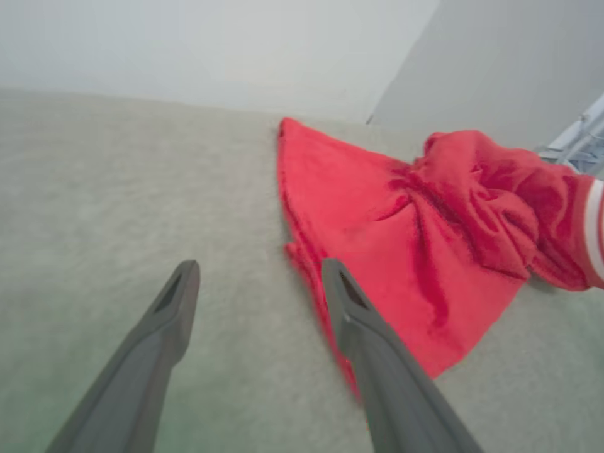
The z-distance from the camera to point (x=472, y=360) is 21.3 cm.
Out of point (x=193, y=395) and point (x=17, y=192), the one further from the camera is point (x=17, y=192).
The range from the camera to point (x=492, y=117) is 89.1 cm.
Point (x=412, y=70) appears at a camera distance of 67.7 cm.
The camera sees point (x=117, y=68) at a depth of 36.3 cm.
